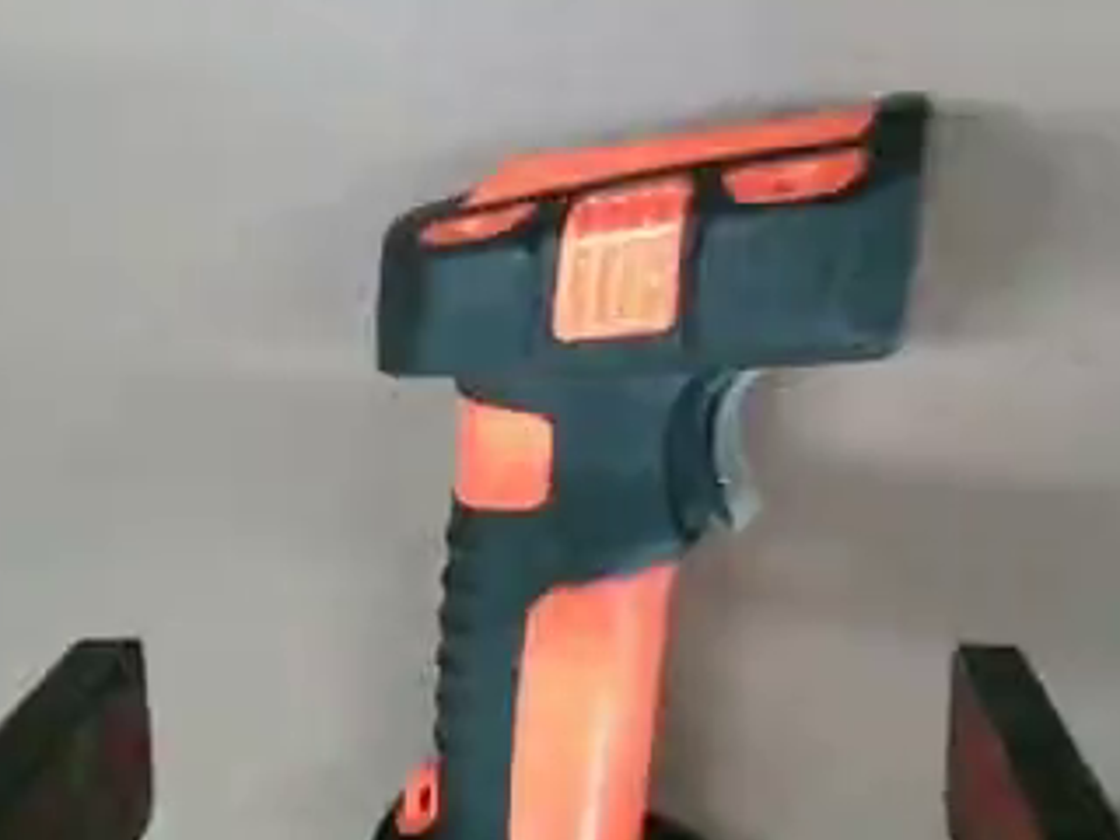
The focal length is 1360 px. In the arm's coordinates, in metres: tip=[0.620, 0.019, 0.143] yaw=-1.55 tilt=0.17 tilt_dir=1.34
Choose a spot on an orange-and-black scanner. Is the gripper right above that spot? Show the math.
Orange-and-black scanner: pixel (603, 292)
Spot straight below the gripper: (671, 462)
Offset right in the image ≈ -0.008 m
Offset up in the image ≈ 0.033 m
Image right, in the arm's axes = (cos(yaw), sin(yaw)) = (cos(-1.55), sin(-1.55)) = (0.021, -1.000)
Image up, in the arm's axes = (-sin(yaw), cos(yaw)) = (1.000, 0.021)
Move = offset right × image right + offset up × image up = -0.008 × (0.021, -1.000) + 0.033 × (1.000, 0.021) = (0.033, 0.009) m
New position = tip + move = (0.620, 0.019) + (0.033, 0.009) = (0.653, 0.028) m
Length of the move = √(0.033² + 0.009²) = 0.034 m
Lined up (within 0.02 m)? 0.034 ≥ 0.02, so no
